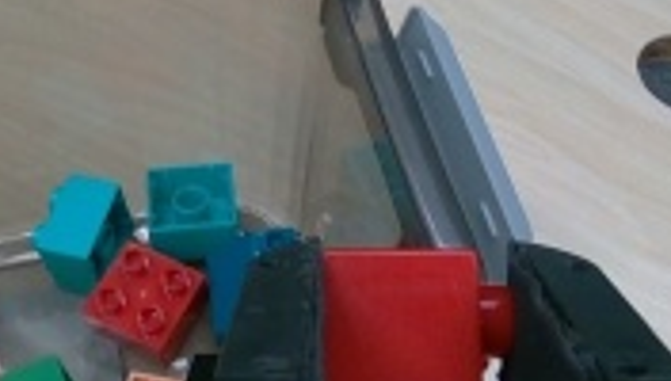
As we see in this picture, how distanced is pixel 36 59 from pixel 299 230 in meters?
0.11

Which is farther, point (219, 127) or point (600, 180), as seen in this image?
point (600, 180)

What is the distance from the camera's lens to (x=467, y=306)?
0.315 feet

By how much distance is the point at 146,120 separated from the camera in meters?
0.30

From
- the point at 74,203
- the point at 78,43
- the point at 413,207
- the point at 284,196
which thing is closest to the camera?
the point at 413,207

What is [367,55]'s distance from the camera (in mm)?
213

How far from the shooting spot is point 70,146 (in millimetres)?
302

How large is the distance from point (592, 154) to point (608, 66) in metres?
0.05

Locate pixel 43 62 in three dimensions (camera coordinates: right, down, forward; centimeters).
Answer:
(-9.3, -4.0, 26.8)

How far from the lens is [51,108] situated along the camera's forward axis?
285 millimetres

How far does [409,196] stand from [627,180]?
0.20 m

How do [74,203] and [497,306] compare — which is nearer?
[497,306]

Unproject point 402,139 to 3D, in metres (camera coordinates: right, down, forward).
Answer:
(0.016, -0.012, 0.197)

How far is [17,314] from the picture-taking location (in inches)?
11.85

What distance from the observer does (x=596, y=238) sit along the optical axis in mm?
337

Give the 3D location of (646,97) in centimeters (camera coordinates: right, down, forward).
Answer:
(14.2, -4.2, 38.2)

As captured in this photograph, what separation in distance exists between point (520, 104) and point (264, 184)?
4.92 inches

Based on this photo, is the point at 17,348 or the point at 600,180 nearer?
the point at 17,348

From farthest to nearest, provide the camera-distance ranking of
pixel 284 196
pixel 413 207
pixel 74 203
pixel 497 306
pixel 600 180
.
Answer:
pixel 600 180
pixel 284 196
pixel 74 203
pixel 413 207
pixel 497 306

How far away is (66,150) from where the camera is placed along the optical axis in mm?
304

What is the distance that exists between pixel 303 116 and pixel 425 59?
55 millimetres

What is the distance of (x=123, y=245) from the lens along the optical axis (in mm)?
294

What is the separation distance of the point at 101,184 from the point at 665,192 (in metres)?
0.23
